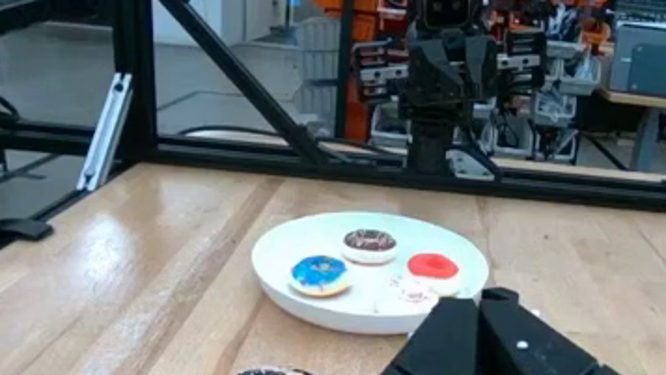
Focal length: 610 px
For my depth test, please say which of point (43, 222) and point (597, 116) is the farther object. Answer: Point (597, 116)
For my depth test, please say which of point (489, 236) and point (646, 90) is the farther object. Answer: Point (646, 90)
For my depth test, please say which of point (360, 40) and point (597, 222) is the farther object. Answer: Point (360, 40)
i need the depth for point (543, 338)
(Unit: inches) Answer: About 3.1 in
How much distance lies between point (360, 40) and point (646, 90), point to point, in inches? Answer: About 43.0 in
